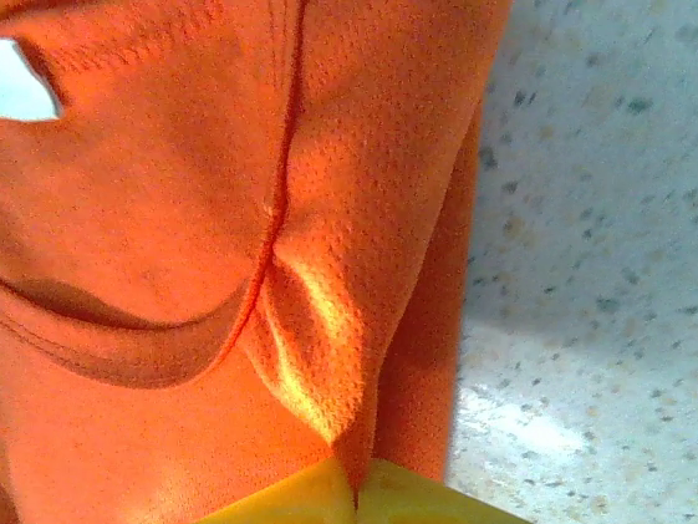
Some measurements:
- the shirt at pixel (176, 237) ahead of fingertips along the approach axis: 5.5 centimetres
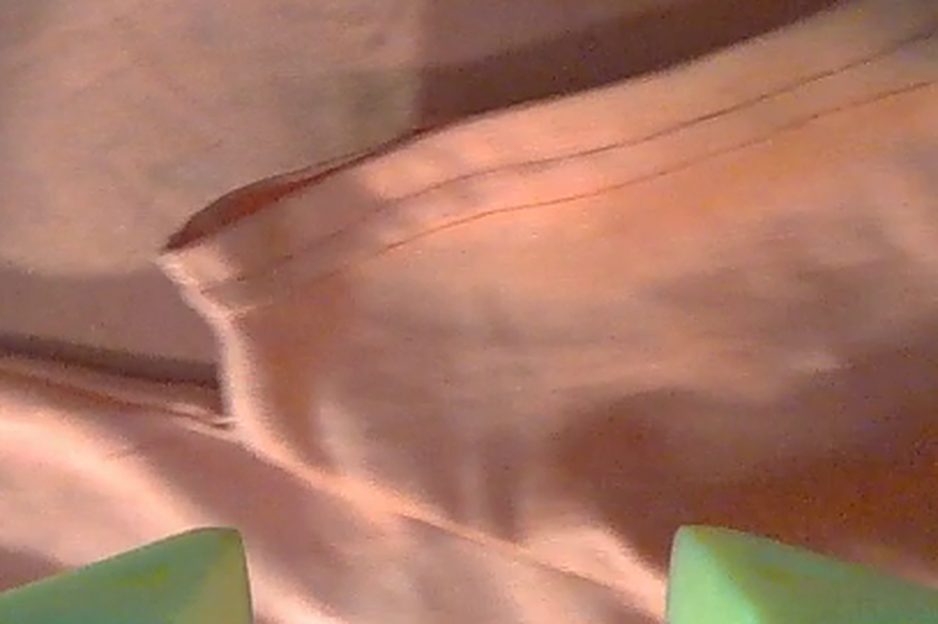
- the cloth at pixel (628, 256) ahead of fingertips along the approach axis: 7.8 centimetres
